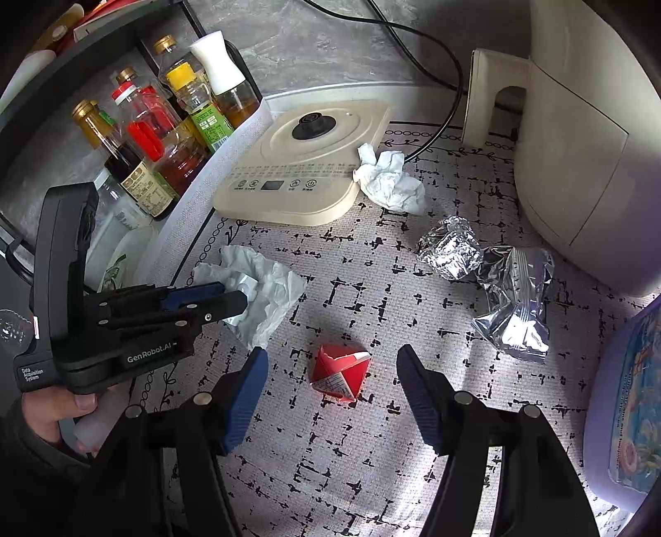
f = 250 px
**Which is farther out, pixel (389, 439) or pixel (224, 88)?**
Pixel (224, 88)

**Which is farther out, pixel (436, 350) or pixel (395, 303)?**
Pixel (395, 303)

**Which is farther out, pixel (254, 471) or pixel (443, 400)?**
Pixel (254, 471)

